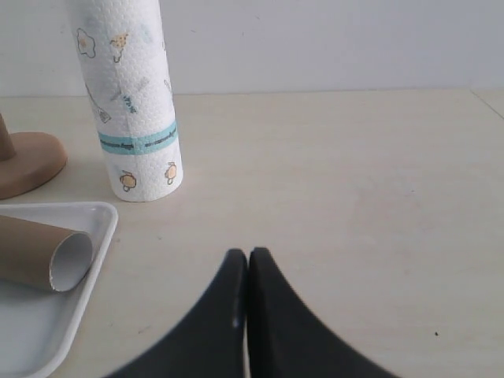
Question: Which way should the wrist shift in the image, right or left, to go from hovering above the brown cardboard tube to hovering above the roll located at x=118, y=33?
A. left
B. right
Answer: B

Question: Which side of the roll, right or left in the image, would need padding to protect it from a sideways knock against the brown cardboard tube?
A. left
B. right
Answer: A

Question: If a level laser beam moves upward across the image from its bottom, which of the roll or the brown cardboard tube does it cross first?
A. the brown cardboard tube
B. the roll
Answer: A

